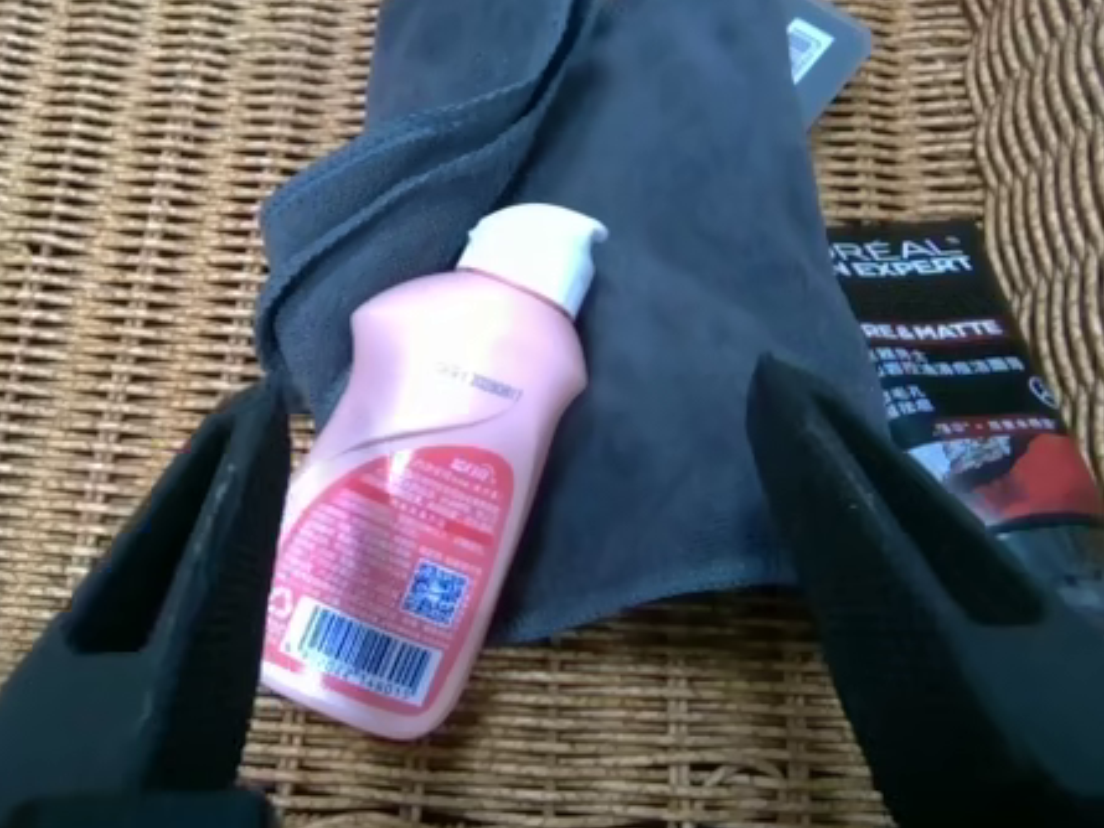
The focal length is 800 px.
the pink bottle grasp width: 0.045 metres.
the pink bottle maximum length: 0.113 metres.
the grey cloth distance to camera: 0.179 metres.
